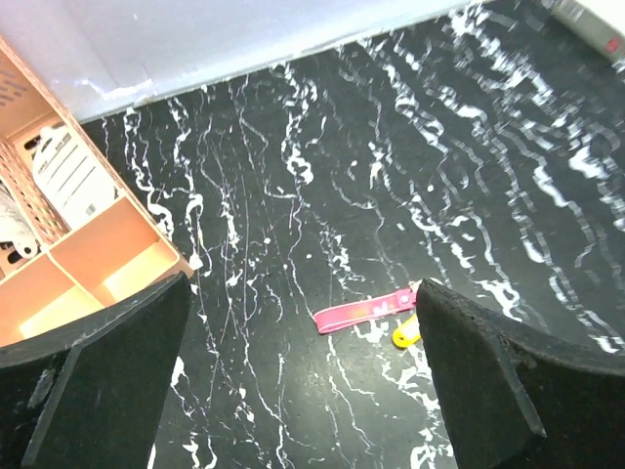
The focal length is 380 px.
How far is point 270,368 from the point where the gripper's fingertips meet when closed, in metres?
0.234

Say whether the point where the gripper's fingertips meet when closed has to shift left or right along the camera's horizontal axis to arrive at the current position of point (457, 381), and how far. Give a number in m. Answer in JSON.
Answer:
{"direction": "right", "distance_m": 0.045}

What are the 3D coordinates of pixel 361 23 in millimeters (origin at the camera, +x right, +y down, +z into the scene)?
(80, -301, 537)

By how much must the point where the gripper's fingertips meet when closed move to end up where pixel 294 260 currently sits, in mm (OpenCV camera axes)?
(-10, 5, 251)

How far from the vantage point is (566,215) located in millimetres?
395

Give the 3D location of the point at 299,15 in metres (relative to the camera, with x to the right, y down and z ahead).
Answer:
(-0.008, -0.297, 0.508)

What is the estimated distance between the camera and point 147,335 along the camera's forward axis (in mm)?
110

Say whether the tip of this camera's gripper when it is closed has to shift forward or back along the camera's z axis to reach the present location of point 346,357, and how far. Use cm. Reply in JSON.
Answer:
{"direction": "forward", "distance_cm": 20.6}

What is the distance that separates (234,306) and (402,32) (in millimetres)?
437

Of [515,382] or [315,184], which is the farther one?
[315,184]

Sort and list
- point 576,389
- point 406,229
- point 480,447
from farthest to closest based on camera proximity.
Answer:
point 406,229, point 480,447, point 576,389

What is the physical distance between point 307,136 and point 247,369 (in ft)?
0.908

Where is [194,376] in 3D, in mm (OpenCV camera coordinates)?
(-104, 132, 359)

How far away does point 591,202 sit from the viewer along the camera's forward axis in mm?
399

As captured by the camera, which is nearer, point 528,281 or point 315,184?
point 528,281

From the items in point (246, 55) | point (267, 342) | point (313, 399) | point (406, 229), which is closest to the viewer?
point (313, 399)

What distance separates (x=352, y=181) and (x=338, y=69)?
17.8cm

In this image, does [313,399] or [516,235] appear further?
[516,235]

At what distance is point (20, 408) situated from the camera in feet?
0.202

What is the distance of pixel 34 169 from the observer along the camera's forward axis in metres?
0.457

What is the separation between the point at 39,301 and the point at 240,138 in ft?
0.911

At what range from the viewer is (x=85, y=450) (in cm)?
8.0

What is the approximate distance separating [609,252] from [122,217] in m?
0.475

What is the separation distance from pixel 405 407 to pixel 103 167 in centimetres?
35.8

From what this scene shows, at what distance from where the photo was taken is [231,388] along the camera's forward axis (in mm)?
352

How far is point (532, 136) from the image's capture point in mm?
440

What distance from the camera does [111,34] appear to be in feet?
1.506
